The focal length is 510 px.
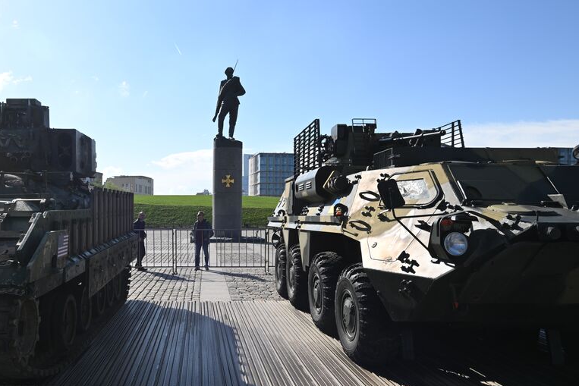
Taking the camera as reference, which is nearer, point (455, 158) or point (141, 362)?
point (141, 362)

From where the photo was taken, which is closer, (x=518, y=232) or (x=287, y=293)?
(x=518, y=232)

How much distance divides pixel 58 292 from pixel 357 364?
3325 mm

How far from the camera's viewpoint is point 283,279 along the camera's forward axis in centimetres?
993

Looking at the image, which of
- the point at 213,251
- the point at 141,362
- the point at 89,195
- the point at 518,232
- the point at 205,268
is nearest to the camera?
the point at 518,232

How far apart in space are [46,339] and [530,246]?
4.45 meters

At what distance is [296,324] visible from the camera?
770 cm

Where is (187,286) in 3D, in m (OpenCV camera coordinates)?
(-2.34, 2.13, 11.29)

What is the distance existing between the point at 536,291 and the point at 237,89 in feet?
54.6

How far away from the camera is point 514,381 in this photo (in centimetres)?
547

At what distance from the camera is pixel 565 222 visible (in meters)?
4.42

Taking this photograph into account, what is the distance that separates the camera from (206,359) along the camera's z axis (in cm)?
561

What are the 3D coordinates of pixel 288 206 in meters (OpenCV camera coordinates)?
(-0.06, 0.28, 9.95)

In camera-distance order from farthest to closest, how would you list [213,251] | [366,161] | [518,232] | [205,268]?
[213,251], [205,268], [366,161], [518,232]

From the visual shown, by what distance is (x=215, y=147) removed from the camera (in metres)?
20.9

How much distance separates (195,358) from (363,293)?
2.01 meters

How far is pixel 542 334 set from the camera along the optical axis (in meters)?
7.57

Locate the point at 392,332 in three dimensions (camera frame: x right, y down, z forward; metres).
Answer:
(1.02, 1.44, 5.40)

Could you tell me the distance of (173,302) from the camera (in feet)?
30.2

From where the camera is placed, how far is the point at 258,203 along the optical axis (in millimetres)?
46811

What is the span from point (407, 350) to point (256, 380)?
155 cm

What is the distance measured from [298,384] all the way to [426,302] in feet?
4.71
